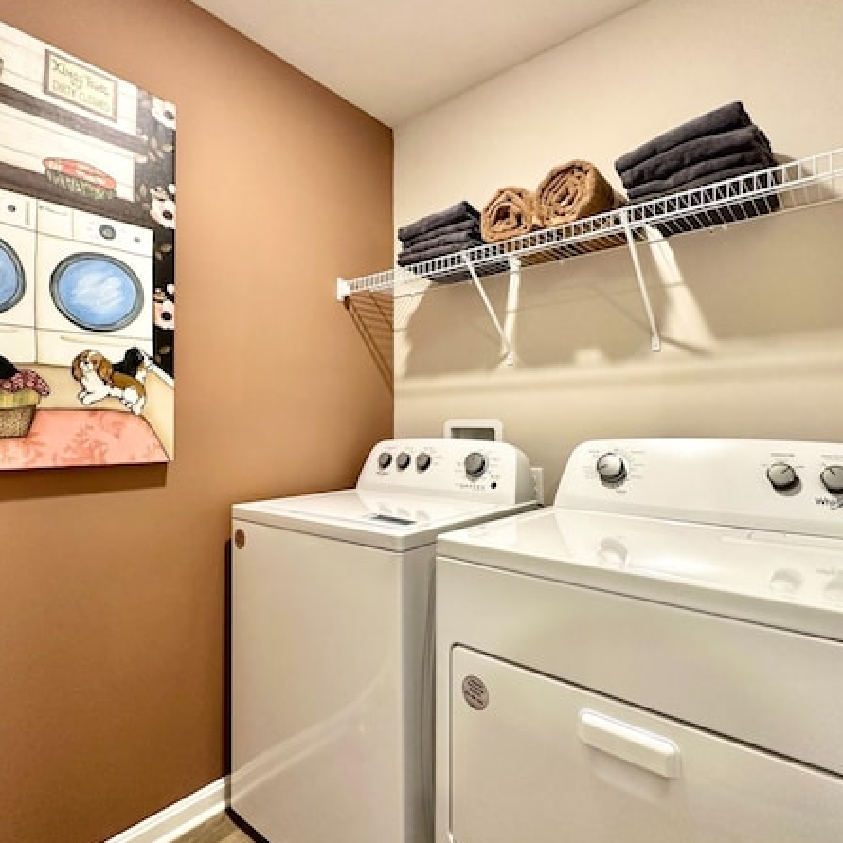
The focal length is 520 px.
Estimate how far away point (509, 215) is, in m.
1.60
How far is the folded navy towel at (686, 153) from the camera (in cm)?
120.3
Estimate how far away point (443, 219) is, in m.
1.76
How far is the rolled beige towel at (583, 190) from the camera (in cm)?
145.9
